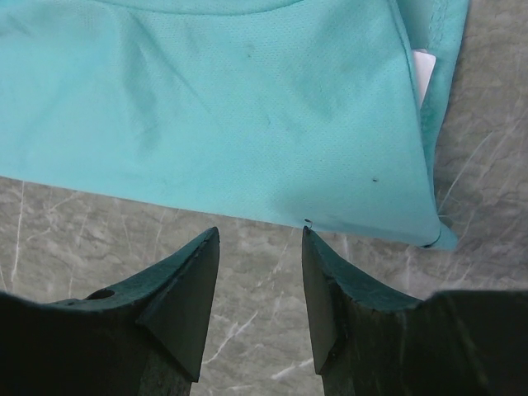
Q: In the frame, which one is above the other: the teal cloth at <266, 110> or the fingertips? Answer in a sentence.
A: The teal cloth at <266, 110> appears above the fingertips in the frame.
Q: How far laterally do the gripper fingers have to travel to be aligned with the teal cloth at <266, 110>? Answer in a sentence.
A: Centering the tool tip on the teal cloth at <266, 110> calls for a sideways translation of 3 mm right.
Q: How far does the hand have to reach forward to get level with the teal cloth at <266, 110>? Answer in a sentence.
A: The gripper's remaining advance to be level with the teal cloth at <266, 110> is 62 mm.
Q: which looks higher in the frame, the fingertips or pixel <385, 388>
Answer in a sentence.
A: In the frame, the fingertips appear higher than pixel <385, 388>.
